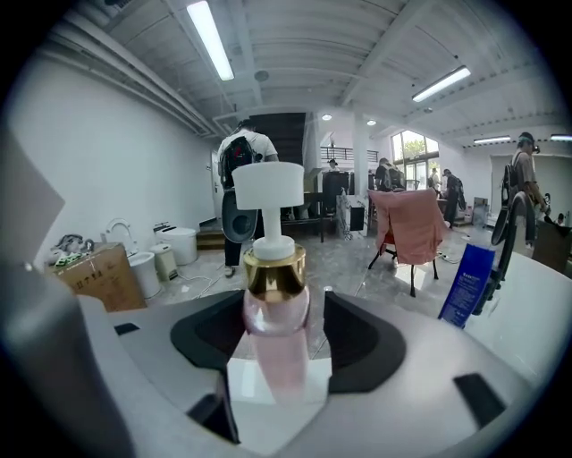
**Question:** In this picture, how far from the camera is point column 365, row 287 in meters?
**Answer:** 1.09 m.

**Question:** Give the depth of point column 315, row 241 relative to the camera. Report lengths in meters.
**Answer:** 2.36 m.

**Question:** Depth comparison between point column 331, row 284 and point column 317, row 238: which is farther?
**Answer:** Point column 317, row 238.

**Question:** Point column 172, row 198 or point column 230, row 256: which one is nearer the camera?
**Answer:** Point column 230, row 256.

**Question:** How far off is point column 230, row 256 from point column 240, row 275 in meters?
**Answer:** 0.25 m.

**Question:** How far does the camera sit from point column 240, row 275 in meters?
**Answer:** 1.44 m.

